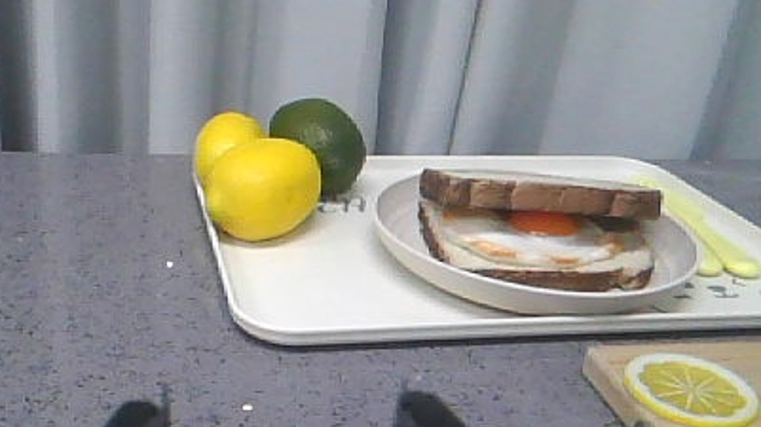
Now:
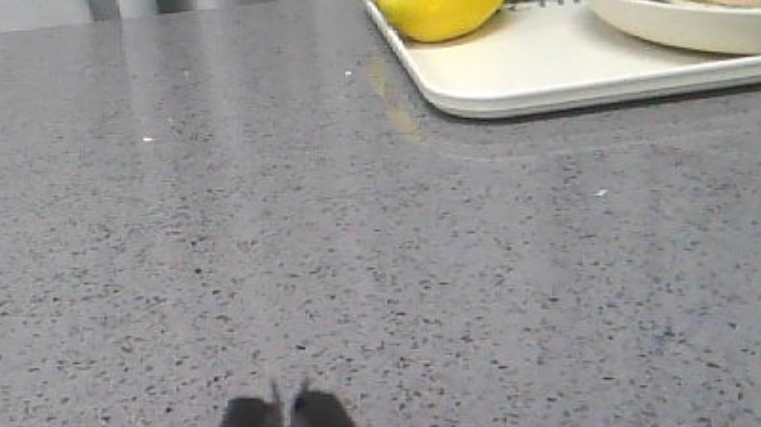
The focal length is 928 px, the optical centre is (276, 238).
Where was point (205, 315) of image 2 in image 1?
out of view
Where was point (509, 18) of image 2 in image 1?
[317, 221]
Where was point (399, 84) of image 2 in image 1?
[212, 287]
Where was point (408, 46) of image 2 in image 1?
[226, 246]
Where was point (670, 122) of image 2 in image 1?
[423, 372]
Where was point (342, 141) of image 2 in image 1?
[154, 352]
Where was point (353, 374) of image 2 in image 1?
out of view
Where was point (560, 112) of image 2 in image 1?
[340, 346]
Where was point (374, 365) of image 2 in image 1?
out of view
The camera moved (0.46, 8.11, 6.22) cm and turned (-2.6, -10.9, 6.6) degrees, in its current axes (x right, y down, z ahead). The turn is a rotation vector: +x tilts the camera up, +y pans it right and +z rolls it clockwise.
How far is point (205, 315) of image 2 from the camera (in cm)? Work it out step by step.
In image 1: out of view, so can't triangulate
Depth ~ 29.2 cm
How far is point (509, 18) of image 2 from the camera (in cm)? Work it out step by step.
In image 1: (317, 221)
Lens distortion: small
Corrected for the turn = (317, 221) rotated by (2.6, 10.9, -6.6) degrees = (493, 163)
Disparity in y = 163 - 18 = 145 px
Pixels from centre = 163 - 238 = -75 px
Depth = (focal length * move down - pixels from centre * move ahead) / disparity = (928 * 8.11 - (-75) * 6.22) / 145 = (7526.08 - (-466.5)) / 145 = 7992.58 / 145 = 55.1 cm
